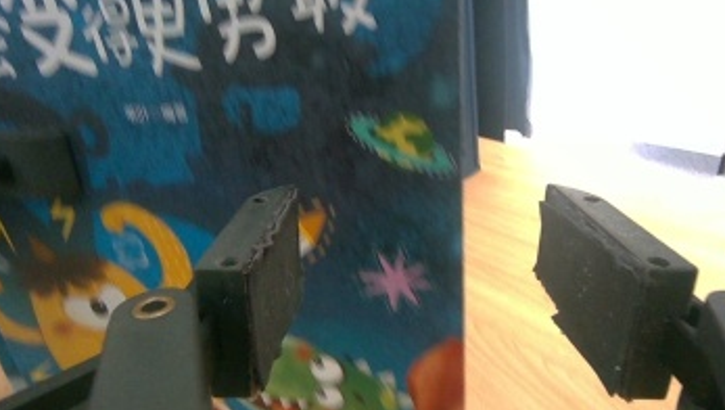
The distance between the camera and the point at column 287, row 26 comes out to 12.4 cm.
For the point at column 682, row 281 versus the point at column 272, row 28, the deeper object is the point at column 272, row 28.
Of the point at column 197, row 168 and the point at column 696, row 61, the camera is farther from the point at column 696, row 61.
